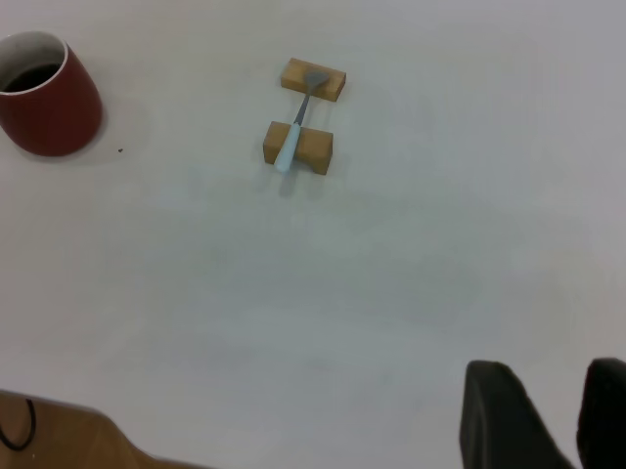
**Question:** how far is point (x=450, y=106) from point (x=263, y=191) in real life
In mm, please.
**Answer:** ~212 mm

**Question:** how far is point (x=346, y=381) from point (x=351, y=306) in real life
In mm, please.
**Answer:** ~64 mm

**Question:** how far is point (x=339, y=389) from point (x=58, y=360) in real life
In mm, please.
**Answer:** ~225 mm

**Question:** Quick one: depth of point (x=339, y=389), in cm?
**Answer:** ~46.4 cm

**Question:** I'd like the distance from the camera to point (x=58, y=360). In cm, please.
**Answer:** ~47.7 cm

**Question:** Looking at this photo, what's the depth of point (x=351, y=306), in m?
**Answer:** ~0.499 m

